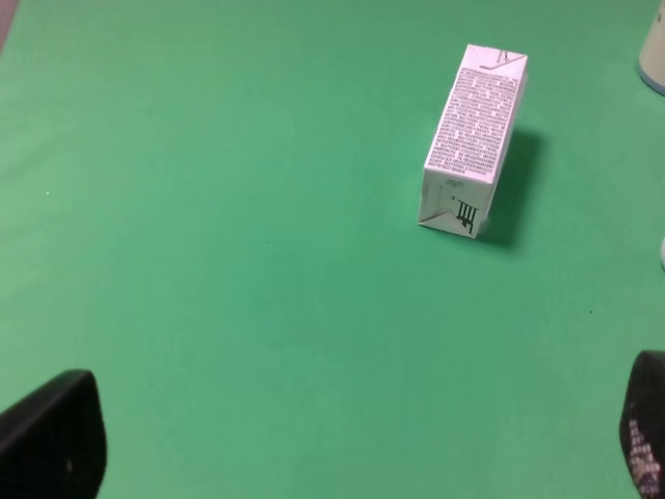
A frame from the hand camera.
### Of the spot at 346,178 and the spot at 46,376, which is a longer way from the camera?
spot at 346,178

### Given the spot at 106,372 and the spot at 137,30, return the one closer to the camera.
spot at 106,372

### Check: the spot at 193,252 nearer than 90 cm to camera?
yes

